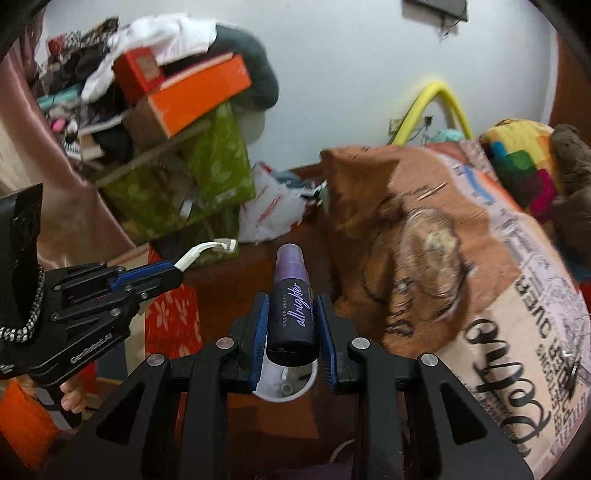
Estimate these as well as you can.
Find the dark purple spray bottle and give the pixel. (291, 306)
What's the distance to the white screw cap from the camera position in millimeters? no white screw cap in this image
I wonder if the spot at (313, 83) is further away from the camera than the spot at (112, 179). yes
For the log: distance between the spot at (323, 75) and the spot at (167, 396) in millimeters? 1069 mm
